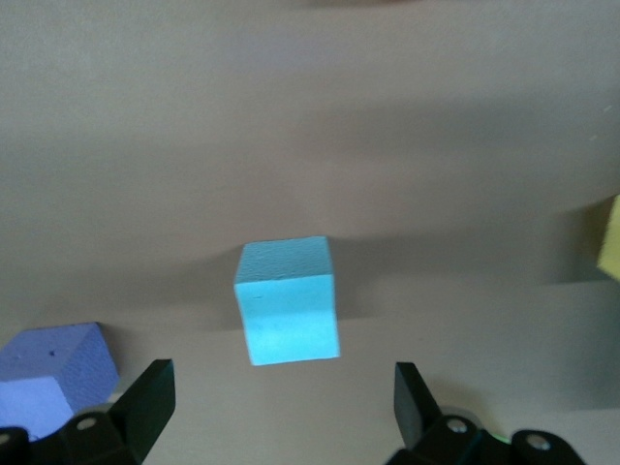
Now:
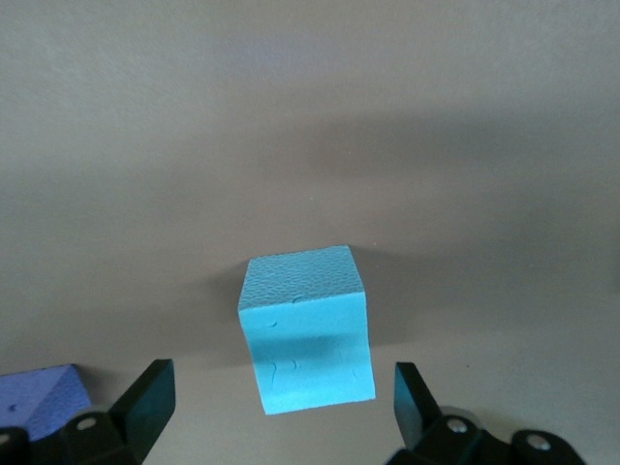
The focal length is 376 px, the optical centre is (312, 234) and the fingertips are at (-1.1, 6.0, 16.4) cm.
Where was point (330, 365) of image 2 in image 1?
[305, 331]
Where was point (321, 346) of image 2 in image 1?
[297, 315]
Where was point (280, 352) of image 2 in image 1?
[265, 318]
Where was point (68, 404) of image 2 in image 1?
[93, 353]
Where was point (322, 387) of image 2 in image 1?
[297, 347]
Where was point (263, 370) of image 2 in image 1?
[252, 331]
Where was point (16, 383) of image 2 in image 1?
[53, 334]
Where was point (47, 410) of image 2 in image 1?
[79, 356]
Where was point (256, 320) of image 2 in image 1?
[247, 292]
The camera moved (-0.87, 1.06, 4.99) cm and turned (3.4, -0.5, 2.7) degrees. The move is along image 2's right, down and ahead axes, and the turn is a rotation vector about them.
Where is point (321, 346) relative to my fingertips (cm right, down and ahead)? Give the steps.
In image 1: (297, 315)
Lens distortion: small
Corrected for the turn = (297, 315) rotated by (-3.4, 0.5, -2.7) degrees = (305, 339)
Shift in x = 305 - 321 = -16 px
Pixels from centre = 305 - 312 = -7 px
Depth = (focal length * move right - pixels from centre * move ahead) / shift = (376 * (-0.87) - (-7) * 4.99) / (-16) = (-327.12 - (-34.93)) / (-16) = -292.19 / (-16) = 18.3 cm
Right of the camera = (x - centre x) * depth / focal length = (321 - 312) * 18.3 / 376 = 0.4 cm
Down from the camera = (y - centre y) * depth / focal length = (346 - 234) * 18.3 / 376 = 5.5 cm
Offset = (right, down, depth) - fingertips = (0.4, 5.5, 18.3) - (-1.1, 6.0, 16.4) = (1.5, -0.5, 1.9) cm
Would the fingertips close on that exact spot? no
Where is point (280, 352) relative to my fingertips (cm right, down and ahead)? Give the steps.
In image 1: (265, 318)
Lens distortion: small
Corrected for the turn = (265, 318) rotated by (-3.4, 0.5, -2.7) degrees = (272, 344)
Shift in x = 272 - 280 = -8 px, too small to triangulate
Depth by eye: about 17.8 cm
Right of the camera = (x - centre x) * depth / focal length = (280 - 312) * 17.8 / 376 = -1.5 cm
Down from the camera = (y - centre y) * depth / focal length = (352 - 234) * 17.8 / 376 = 5.6 cm
Offset = (right, down, depth) - fingertips = (-1.5, 5.6, 17.8) - (-1.1, 6.0, 16.4) = (-0.4, -0.4, 1.4) cm
Would the fingertips close on that exact spot? maybe
